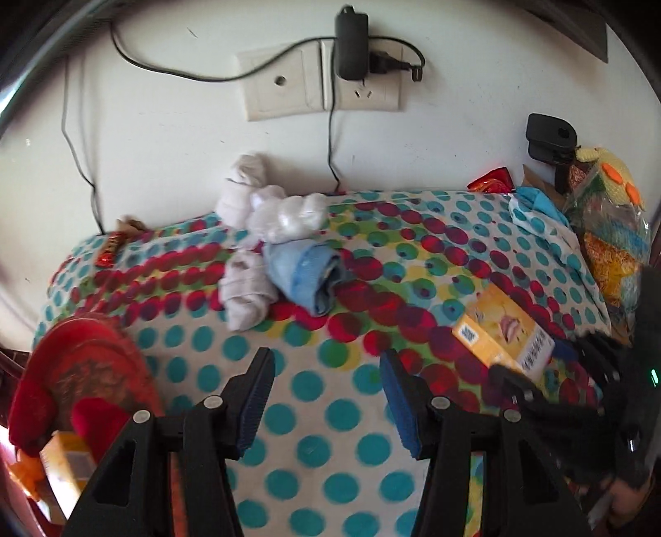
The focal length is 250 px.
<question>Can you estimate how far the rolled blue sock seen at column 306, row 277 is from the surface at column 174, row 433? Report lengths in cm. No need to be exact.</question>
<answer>Approx. 14 centimetres.</answer>
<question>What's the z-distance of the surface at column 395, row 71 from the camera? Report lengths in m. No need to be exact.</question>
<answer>Approx. 0.20 metres.</answer>
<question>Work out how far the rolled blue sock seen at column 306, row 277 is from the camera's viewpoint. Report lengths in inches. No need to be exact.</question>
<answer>Approx. 7 inches.</answer>
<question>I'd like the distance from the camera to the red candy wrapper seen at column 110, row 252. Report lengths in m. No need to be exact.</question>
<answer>Approx. 0.27 metres.</answer>
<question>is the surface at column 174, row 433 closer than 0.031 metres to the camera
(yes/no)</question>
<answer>No.</answer>
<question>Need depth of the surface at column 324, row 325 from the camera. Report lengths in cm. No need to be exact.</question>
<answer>Approx. 21 centimetres.</answer>
